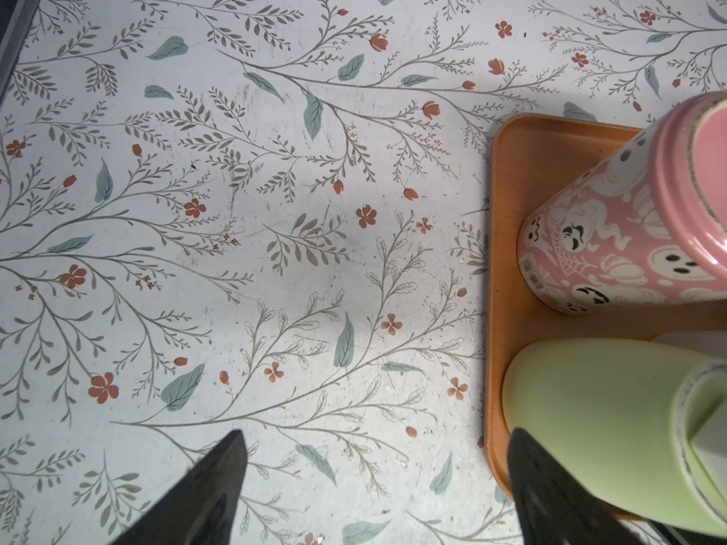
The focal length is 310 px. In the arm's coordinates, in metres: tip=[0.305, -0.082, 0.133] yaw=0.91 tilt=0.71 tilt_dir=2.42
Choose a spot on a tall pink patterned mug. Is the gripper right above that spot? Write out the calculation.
Tall pink patterned mug: at (683, 222)
Going straight down, the gripper lands at: (363, 396)
Gap right in the picture ≈ 0.126 m
Gap up in the picture ≈ 0.074 m
Picture right, in the arm's axes = (cos(yaw), sin(yaw)) = (cos(0.91), sin(0.91)) = (0.614, 0.790)
Picture up, in the arm's axes = (-sin(yaw), cos(yaw)) = (-0.790, 0.614)
Move = gap right * picture right + gap up * picture up = 0.126 * (0.614, 0.790) + 0.074 * (-0.790, 0.614) = (0.019, 0.145) m
New position = tip + move = (0.305, -0.082) + (0.019, 0.145) = (0.324, 0.063) m
Distance to move = sqrt(0.019^2 + 0.145^2) = 0.146 m
Lined up (within 0.02 m)? 0.146 >= 0.02, so no
